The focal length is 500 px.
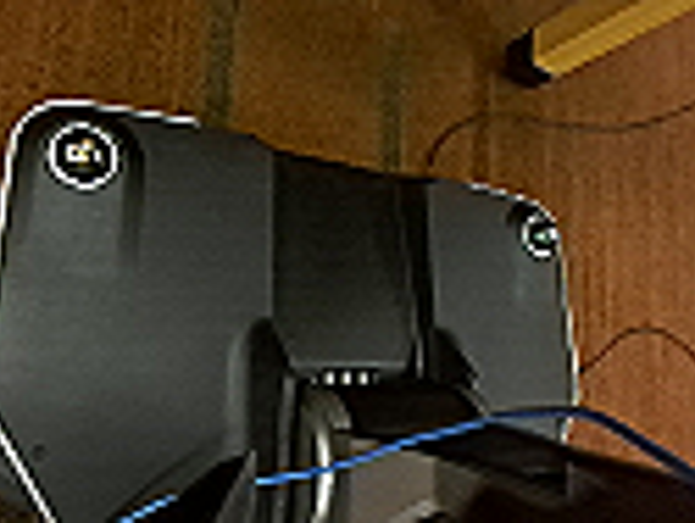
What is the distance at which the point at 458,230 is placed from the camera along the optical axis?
599 mm

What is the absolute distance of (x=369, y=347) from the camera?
21.31 inches

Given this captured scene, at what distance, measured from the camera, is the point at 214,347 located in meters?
0.439

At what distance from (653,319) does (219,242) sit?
1.180 meters

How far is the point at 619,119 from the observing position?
128.0 centimetres

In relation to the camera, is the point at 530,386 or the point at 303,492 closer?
the point at 303,492

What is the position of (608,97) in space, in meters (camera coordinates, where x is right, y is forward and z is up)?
(0.641, 1.268, 0.404)

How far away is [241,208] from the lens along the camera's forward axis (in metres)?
0.471

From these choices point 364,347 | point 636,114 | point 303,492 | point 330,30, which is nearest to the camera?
point 303,492

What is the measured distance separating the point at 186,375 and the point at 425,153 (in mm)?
694

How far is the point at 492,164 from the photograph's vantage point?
1.071 meters

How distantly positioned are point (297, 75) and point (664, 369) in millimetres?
1104

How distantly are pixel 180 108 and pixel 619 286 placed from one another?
3.418 feet

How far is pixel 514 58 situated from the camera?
108.5 centimetres

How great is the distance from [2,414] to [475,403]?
0.382m

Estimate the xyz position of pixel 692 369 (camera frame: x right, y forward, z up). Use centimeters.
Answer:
(86.3, 130.3, -27.3)

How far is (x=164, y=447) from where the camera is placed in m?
0.418

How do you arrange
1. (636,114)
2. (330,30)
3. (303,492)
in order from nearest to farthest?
(303,492), (330,30), (636,114)

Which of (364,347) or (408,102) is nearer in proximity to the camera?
(364,347)

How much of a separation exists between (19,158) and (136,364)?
19.0cm

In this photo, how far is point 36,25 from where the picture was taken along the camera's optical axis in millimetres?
652

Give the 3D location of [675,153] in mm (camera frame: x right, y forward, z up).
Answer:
(865, 1370, 287)

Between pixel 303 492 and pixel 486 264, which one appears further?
pixel 486 264
